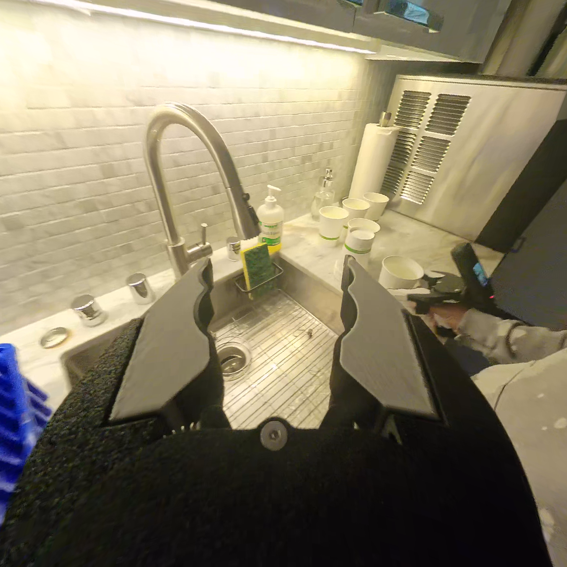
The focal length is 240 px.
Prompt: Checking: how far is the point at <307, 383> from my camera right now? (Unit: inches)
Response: 24.4

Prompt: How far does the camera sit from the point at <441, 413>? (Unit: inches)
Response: 2.4

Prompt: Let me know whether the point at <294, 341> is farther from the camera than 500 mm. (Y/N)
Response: Y.

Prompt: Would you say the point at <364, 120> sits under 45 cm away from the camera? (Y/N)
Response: N.

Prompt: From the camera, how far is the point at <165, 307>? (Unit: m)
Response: 0.094

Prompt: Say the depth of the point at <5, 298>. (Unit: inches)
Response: 17.9

